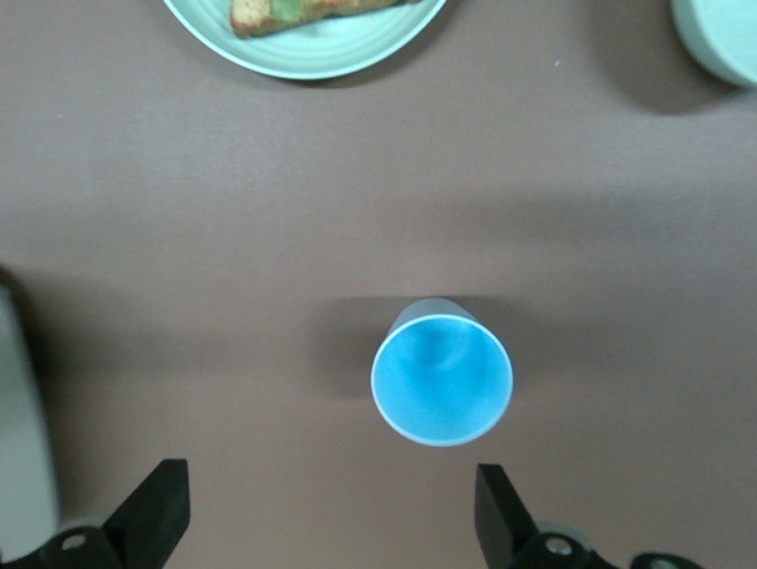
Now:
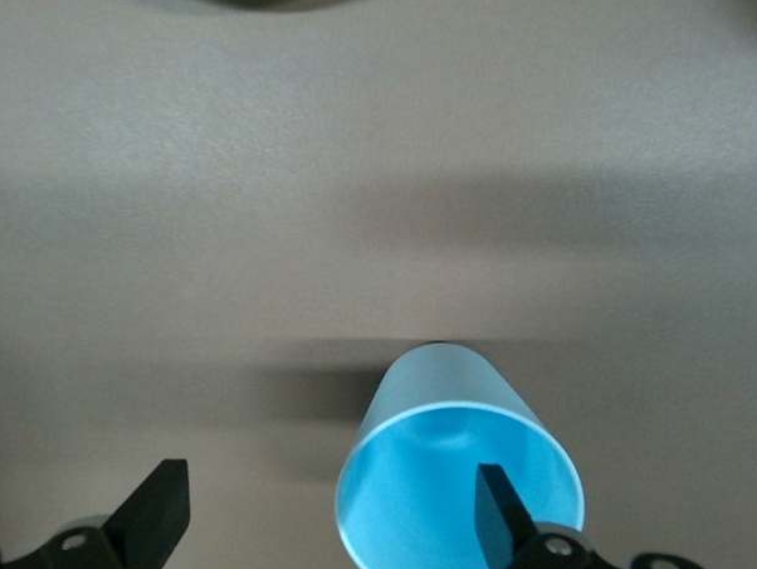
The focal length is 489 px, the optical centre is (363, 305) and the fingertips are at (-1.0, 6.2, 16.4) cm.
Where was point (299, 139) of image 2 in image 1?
[341, 167]
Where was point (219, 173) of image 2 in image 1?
[288, 188]
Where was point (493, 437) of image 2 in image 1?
[469, 359]
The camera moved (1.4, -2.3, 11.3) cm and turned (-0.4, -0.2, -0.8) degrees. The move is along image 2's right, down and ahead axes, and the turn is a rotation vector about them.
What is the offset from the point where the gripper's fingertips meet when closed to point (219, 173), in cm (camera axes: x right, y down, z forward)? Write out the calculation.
Same point in image 1: (288, 188)
Lens distortion: small
With the camera's turn undone = (288, 188) rotated by (0.4, 0.2, 0.8) degrees = (291, 183)
Parallax in x = 291 - 219 = 72 px
Pixels from centre = 291 - 363 = -72 px
Depth = (focal length * move right - pixels from centre * move ahead) / parallax = (489 * 1.4 - (-72) * 11.3) / 72 = (684.6 - (-813.6)) / 72 = 1498.2 / 72 = 20.8 cm
Right of the camera = (x - centre x) * depth / focal length = (219 - 363) * 20.8 / 489 = -6.1 cm
Down from the camera = (y - centre y) * depth / focal length = (173 - 305) * 20.8 / 489 = -5.6 cm
Offset = (right, down, depth) - fingertips = (-6.1, -5.6, 20.8) - (-1.0, 6.2, 16.4) = (-5.1, -11.8, 4.4) cm
Between the fingers? no
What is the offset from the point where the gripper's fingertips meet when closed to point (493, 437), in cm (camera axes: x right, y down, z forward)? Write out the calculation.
Same point in image 1: (469, 359)
Lens distortion: small
With the camera's turn undone = (469, 359) rotated by (0.4, 0.2, 0.8) degrees = (470, 357)
Parallax in y = 357 - 437 = -80 px
Pixels from centre = 357 - 305 = 52 px
Depth = (focal length * move down - pixels from centre * move ahead) / parallax = (489 * (-2.3) - 52 * 11.3) / (-80) = (-1124.7 - 587.6) / (-80) = -1712.3 / (-80) = 21.4 cm
Right of the camera = (x - centre x) * depth / focal length = (493 - 363) * 21.4 / 489 = 5.7 cm
Down from the camera = (y - centre y) * depth / focal length = (437 - 305) * 21.4 / 489 = 5.8 cm
Offset = (right, down, depth) - fingertips = (5.7, 5.8, 21.4) - (-1.0, 6.2, 16.4) = (6.7, -0.4, 5.0) cm
Between the fingers? no
